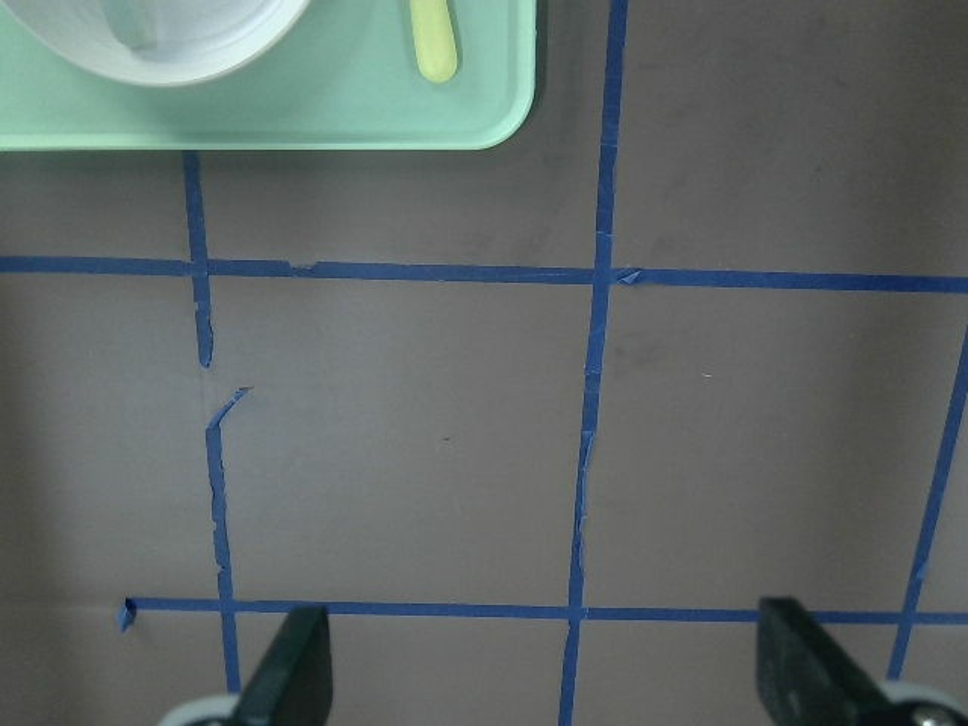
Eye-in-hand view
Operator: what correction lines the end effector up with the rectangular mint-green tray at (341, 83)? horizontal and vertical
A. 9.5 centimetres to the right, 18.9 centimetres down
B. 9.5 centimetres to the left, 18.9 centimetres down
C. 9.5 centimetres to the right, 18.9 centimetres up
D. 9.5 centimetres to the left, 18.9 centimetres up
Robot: D.
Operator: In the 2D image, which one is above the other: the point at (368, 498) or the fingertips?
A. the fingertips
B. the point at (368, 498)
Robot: B.
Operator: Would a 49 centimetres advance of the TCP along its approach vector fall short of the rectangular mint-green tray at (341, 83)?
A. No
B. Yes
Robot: A.
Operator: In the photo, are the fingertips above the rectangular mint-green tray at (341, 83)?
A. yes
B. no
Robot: B.
